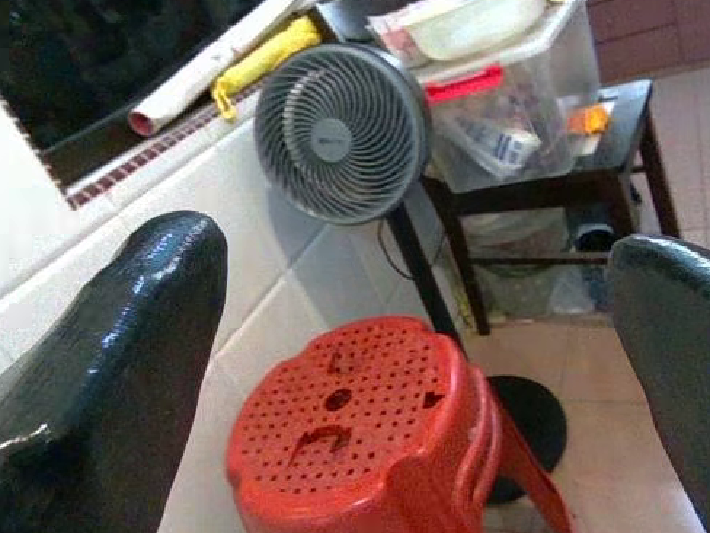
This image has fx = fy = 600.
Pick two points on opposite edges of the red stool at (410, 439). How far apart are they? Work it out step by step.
Real size: about 35.4 cm
Edge pixels: (230, 439), (521, 439)
Apparent size = 521 - 230 = 291 px
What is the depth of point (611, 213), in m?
1.013
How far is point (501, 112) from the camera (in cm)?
100.8
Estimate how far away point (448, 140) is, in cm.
108.5
